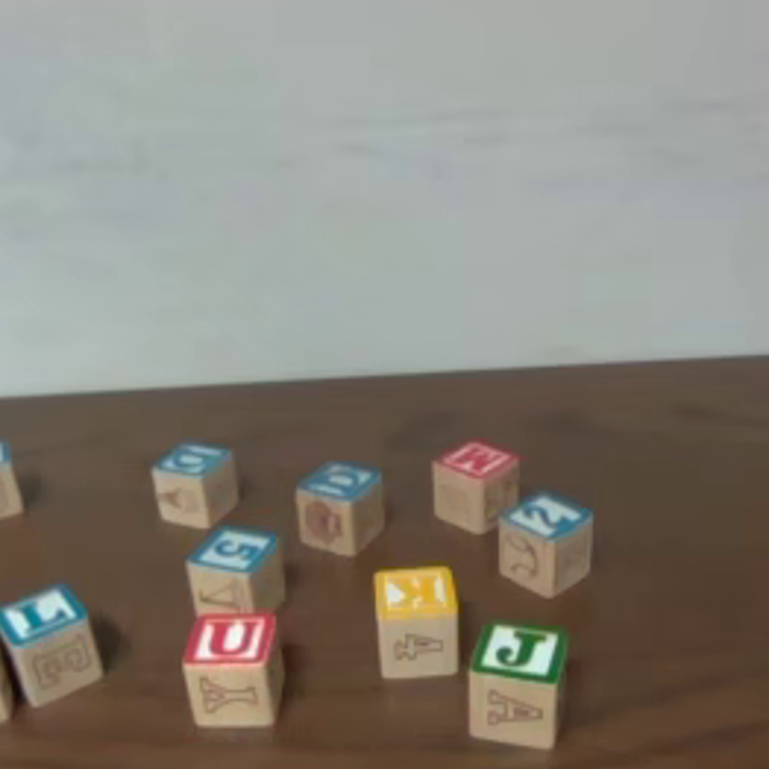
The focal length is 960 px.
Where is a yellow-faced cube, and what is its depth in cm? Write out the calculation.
Location: (418, 611)
Edges: (413, 571), (421, 677)
Apparent size = √((421 - 413)² + (677 - 571)²) = 106 px
Real size ≈ 4.0 cm
Depth = focal length · real size / apparent size = 960 · 4.0 / 106 = 36.2 cm
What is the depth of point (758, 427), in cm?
52.2
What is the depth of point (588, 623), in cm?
38.5
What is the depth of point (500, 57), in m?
0.540
